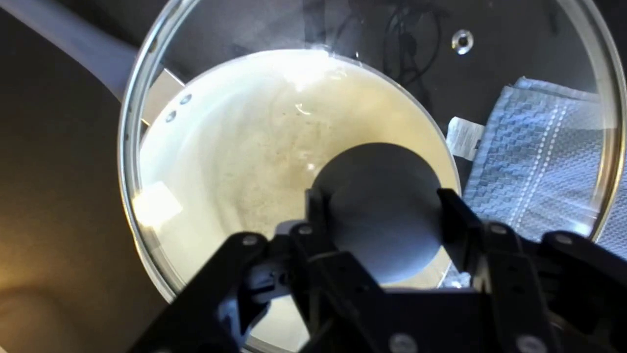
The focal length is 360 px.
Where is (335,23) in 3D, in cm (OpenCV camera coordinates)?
(1.8, -13.6, 31.8)

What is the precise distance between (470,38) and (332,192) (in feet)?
0.808

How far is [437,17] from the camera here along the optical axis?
0.316 m

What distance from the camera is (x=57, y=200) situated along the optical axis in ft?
1.180

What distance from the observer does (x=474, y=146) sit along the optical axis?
341 mm

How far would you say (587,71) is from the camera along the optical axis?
32.6cm

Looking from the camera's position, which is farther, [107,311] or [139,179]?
[107,311]

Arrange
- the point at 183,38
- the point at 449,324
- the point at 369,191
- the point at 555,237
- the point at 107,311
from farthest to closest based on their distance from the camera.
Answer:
the point at 107,311, the point at 183,38, the point at 369,191, the point at 555,237, the point at 449,324

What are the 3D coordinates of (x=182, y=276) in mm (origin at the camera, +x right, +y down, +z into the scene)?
(-81, 61, 221)

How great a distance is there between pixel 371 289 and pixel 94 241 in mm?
374

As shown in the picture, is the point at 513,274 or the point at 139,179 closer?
the point at 513,274

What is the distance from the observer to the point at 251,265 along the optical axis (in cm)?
10.5

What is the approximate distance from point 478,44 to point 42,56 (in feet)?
1.299

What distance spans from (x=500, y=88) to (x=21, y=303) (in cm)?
53.9

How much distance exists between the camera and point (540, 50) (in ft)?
1.055

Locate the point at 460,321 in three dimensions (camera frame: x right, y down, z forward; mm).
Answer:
(35, 34, 86)

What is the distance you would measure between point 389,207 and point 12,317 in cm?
45.9

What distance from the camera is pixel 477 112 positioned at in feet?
1.099

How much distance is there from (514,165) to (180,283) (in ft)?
1.006

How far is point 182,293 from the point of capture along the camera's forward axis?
9.2cm

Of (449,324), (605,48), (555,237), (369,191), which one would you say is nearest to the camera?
(449,324)

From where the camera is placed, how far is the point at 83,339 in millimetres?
403

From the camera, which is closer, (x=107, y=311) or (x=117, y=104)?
(x=117, y=104)
